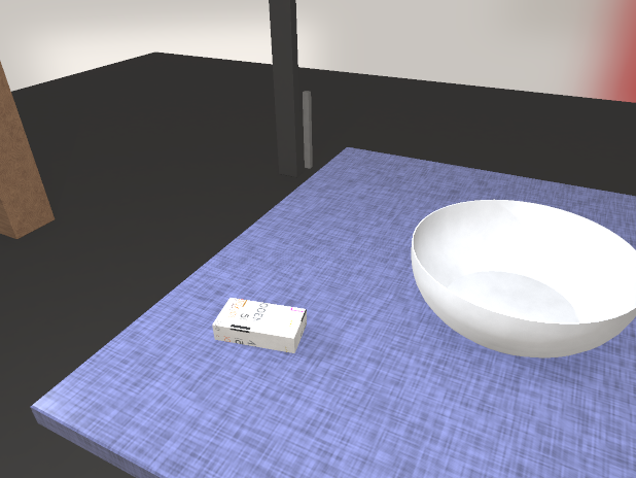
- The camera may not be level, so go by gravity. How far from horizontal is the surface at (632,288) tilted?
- 75°
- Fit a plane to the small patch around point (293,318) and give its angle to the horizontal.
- 0°
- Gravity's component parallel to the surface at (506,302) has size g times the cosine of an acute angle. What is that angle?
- 90°
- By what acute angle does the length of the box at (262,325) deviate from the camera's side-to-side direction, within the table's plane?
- 14°
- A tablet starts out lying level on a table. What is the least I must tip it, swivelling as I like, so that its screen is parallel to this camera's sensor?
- 58°
